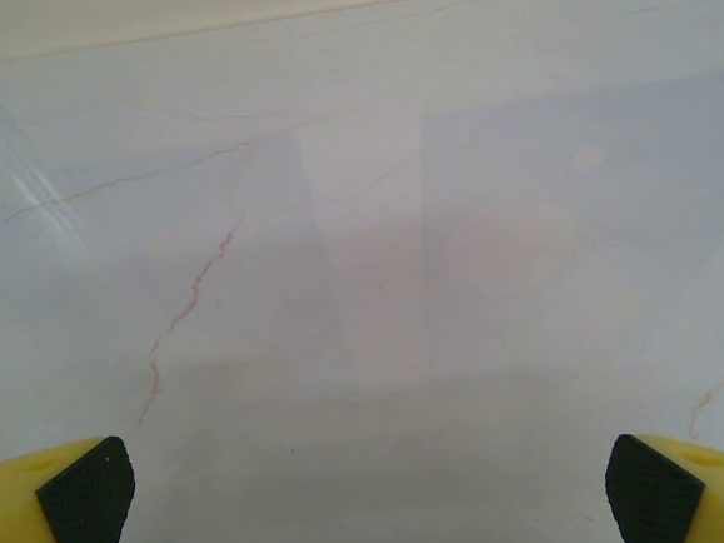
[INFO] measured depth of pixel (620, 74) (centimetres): 27
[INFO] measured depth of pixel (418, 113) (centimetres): 27
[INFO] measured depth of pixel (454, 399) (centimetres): 16
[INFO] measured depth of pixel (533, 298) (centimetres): 18
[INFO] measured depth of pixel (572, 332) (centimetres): 17
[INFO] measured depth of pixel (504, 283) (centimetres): 19
